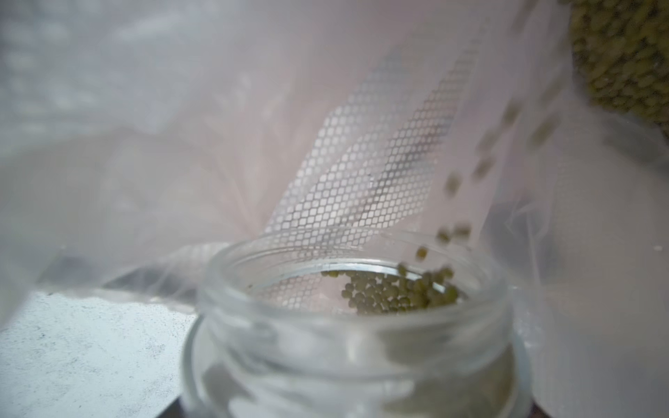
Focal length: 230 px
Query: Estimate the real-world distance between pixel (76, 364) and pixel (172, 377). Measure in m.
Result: approximately 0.114 m
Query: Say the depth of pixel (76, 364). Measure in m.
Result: approximately 0.300 m
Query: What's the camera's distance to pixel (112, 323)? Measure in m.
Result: approximately 0.302 m
